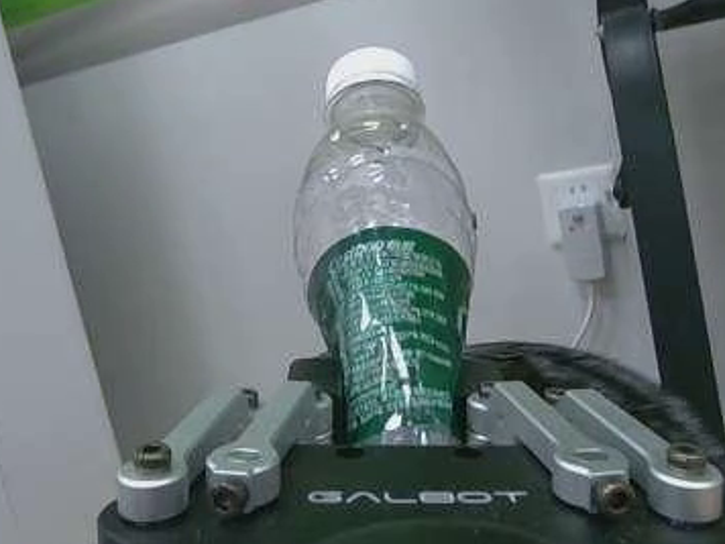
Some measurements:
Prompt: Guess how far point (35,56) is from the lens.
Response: roughly 1116 millimeters

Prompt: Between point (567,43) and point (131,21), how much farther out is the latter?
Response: roughly 183 millimeters

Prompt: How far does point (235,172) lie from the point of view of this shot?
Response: roughly 1056 millimeters

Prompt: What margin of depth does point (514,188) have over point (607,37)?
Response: roughly 304 millimeters

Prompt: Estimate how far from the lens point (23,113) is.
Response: roughly 841 millimeters

